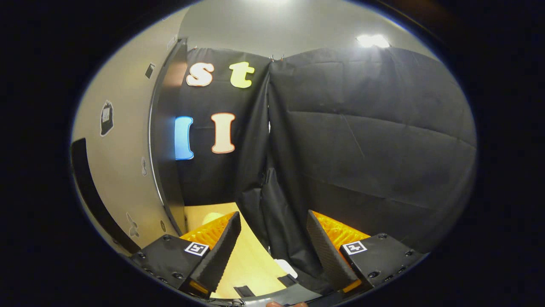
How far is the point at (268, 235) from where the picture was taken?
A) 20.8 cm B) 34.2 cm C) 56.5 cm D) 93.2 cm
D
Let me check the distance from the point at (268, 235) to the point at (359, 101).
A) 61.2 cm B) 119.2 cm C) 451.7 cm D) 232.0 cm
B
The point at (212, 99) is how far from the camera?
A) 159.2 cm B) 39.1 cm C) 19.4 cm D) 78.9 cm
D
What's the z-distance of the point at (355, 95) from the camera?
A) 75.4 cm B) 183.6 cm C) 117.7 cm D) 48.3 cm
D
